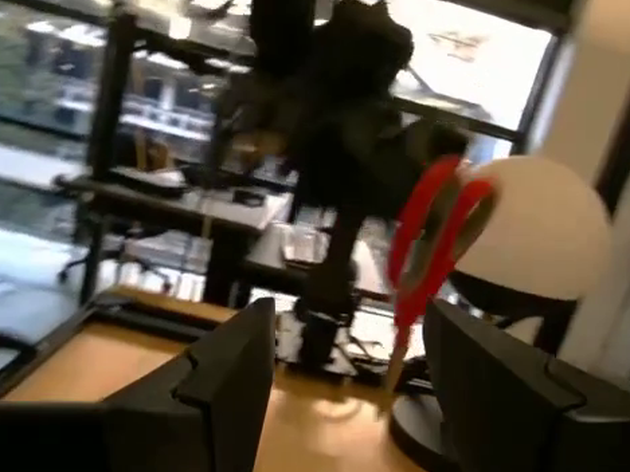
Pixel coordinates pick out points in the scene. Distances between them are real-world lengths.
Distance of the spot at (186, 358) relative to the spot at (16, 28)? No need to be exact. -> 3.8 metres.
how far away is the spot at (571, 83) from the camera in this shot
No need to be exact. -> 2.8 metres.
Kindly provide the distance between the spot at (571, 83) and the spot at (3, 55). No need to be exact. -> 3.8 metres.
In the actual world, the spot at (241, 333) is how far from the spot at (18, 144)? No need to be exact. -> 3.7 metres.
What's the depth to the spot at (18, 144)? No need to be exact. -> 3.1 metres.
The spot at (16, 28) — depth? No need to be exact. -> 2.9 metres.
